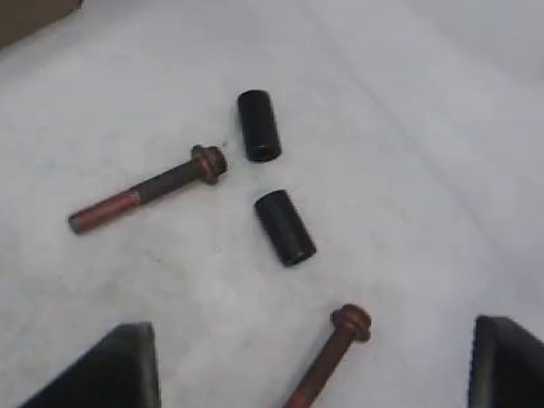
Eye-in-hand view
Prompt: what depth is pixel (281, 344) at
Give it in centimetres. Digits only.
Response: 27.6

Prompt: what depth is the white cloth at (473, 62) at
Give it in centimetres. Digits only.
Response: 39.8

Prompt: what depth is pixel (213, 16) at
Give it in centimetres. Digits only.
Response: 33.8

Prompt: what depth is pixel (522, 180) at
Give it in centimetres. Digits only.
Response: 36.9

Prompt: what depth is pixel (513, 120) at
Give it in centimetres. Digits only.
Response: 38.7

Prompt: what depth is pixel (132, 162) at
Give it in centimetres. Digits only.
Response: 28.5

